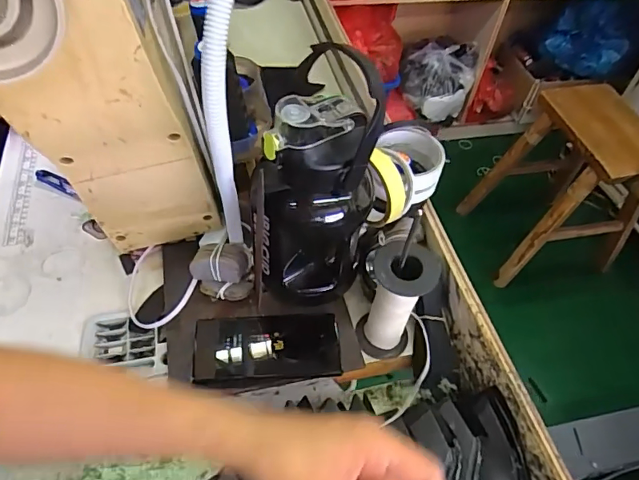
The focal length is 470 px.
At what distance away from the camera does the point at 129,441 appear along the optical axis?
289 mm

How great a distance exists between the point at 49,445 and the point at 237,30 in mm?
975

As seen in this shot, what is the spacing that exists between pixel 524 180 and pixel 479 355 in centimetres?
139.2

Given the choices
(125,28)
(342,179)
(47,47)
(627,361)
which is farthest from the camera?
(627,361)

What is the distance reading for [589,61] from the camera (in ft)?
6.429

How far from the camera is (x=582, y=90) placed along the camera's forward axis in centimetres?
142.2

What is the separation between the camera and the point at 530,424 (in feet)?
1.403

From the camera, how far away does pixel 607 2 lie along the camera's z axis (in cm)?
178.9

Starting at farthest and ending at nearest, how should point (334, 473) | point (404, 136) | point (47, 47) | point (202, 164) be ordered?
point (404, 136), point (202, 164), point (47, 47), point (334, 473)

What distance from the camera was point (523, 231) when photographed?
159.7 centimetres

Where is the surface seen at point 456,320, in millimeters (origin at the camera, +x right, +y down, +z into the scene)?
(151, 90, 527)

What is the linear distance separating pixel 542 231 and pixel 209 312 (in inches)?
46.39

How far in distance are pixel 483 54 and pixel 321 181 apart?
1.661 m

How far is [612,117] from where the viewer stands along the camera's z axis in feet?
4.519

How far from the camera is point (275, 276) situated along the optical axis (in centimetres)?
55.5

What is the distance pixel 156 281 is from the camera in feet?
1.865

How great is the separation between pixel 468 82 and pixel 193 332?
159.9 centimetres

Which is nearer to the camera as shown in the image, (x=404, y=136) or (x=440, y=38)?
(x=404, y=136)

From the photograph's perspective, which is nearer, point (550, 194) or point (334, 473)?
point (334, 473)

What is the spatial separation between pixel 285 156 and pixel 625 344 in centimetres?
156.2

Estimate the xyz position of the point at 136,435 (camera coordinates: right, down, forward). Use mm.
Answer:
(-113, 121, 289)

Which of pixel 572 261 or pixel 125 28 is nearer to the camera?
pixel 125 28

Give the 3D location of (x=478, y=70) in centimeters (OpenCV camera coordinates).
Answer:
(60.7, -64.6, 183.0)
